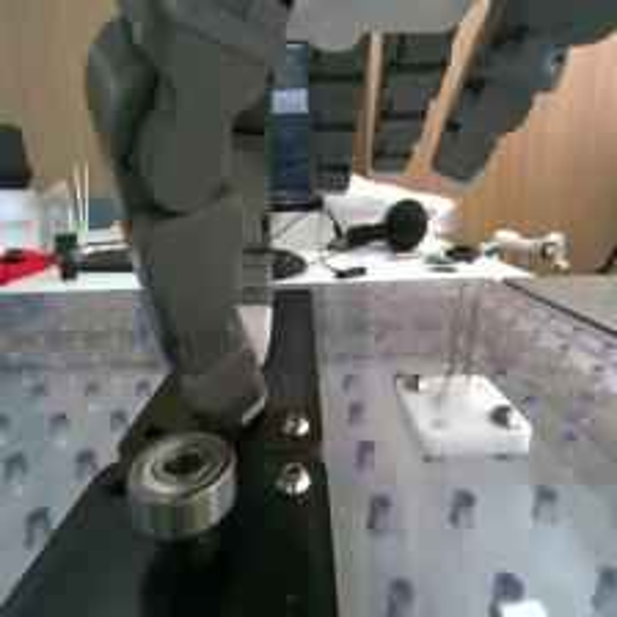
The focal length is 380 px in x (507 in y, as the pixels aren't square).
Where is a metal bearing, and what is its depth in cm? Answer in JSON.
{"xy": [183, 513], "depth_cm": 7.8}
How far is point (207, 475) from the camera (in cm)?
8.4
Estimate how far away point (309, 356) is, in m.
0.185
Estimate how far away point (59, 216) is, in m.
1.045
